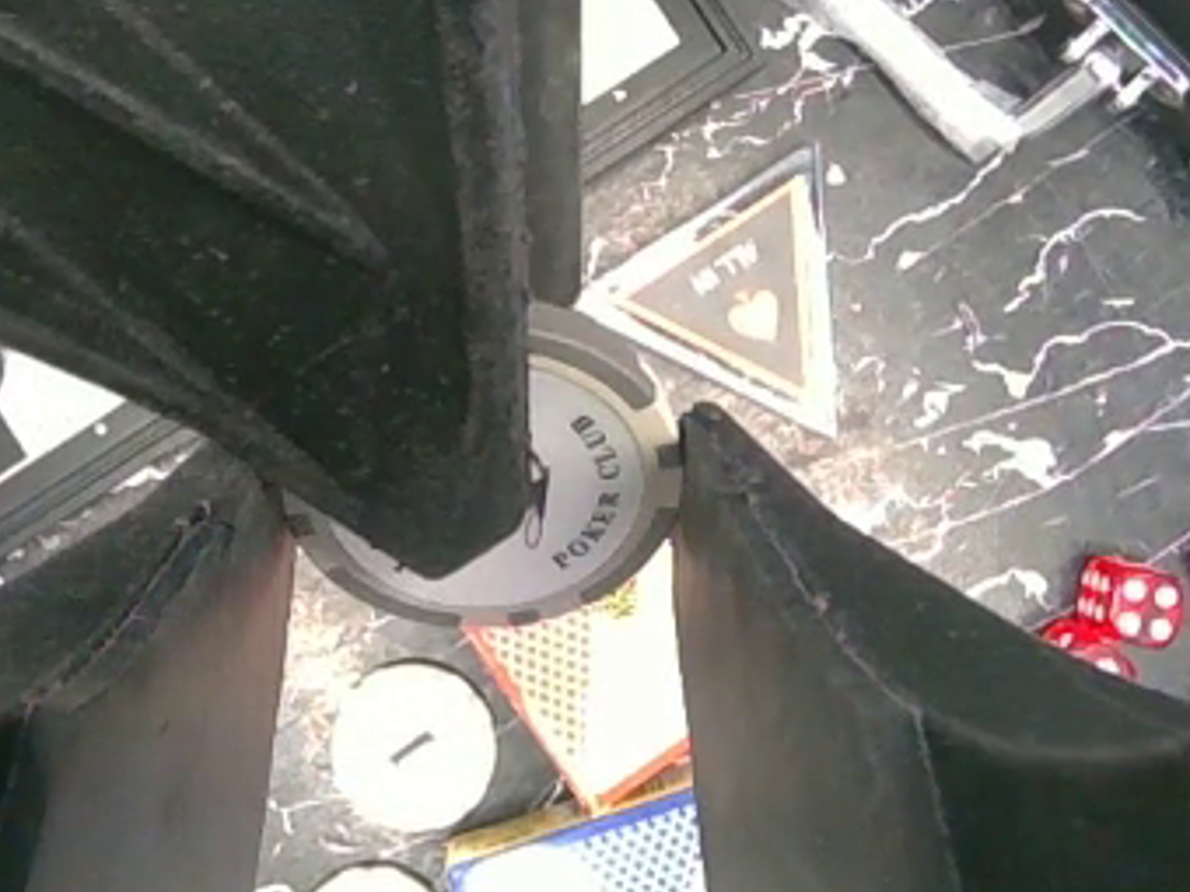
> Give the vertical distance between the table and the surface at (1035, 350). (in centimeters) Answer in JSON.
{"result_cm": 0.0}
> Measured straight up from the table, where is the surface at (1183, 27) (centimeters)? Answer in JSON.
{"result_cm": 3.5}
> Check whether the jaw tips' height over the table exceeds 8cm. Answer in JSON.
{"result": true}
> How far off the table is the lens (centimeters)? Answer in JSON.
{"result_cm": 33.8}
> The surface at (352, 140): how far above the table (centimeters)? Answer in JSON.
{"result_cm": 23.9}
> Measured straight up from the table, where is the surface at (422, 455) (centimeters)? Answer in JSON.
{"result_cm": 22.1}
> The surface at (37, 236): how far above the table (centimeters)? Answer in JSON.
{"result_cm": 23.6}
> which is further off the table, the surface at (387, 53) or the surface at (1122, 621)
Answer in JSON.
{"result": "surface at (387, 53)"}
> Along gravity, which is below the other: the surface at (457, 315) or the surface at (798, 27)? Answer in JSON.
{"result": "surface at (798, 27)"}
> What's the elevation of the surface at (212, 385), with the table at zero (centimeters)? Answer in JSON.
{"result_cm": 22.7}
